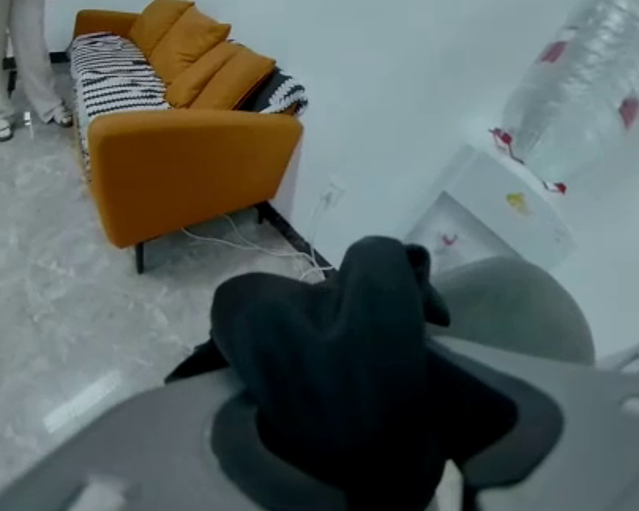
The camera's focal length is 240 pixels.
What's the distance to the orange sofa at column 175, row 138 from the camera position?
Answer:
51.9 cm, roughly.
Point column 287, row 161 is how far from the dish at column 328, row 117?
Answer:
I can't spot any dish.
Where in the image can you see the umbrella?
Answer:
I don't see the umbrella anywhere in the frame.
